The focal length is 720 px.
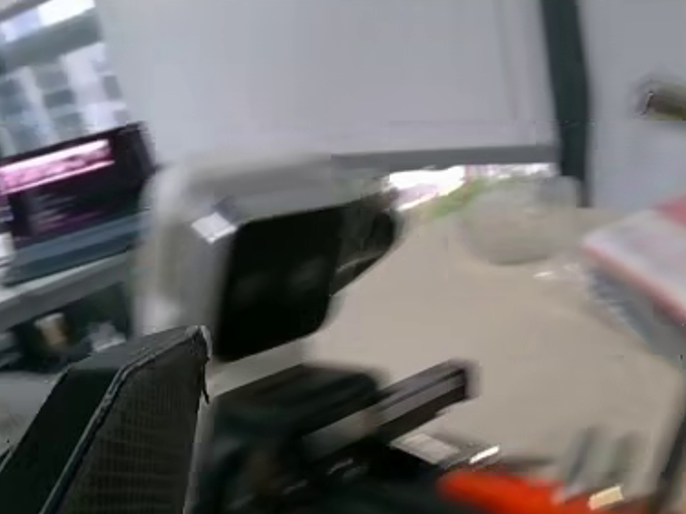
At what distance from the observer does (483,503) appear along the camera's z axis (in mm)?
138

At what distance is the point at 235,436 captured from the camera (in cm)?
17.0

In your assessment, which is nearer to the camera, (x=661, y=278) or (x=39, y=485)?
(x=39, y=485)

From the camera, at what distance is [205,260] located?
165 millimetres

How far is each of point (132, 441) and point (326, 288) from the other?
11.2 cm

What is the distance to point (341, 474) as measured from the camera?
17.1cm

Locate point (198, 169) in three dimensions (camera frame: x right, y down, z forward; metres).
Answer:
(-0.034, -0.020, 0.176)

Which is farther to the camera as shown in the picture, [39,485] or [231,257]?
[231,257]

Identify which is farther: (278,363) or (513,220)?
(513,220)

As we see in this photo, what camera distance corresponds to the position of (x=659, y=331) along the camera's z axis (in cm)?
43.9

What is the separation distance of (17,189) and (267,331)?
1.26m

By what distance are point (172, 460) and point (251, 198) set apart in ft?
0.30

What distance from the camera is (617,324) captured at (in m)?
0.53

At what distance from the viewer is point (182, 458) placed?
0.09 m

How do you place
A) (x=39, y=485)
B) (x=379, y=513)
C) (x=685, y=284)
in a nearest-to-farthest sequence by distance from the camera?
(x=39, y=485) → (x=379, y=513) → (x=685, y=284)

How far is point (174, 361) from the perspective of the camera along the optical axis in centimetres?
9.0

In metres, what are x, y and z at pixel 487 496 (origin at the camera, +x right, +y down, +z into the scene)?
(0.028, 0.047, 0.137)

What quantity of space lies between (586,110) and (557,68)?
0.07m

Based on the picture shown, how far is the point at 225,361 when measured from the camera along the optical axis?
174 millimetres

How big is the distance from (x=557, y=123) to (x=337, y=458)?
959 millimetres

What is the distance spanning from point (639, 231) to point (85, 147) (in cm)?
107.6

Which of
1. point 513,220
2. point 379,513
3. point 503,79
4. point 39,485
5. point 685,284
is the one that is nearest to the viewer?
point 39,485

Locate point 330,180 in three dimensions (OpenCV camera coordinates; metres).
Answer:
(-0.003, -0.019, 0.181)
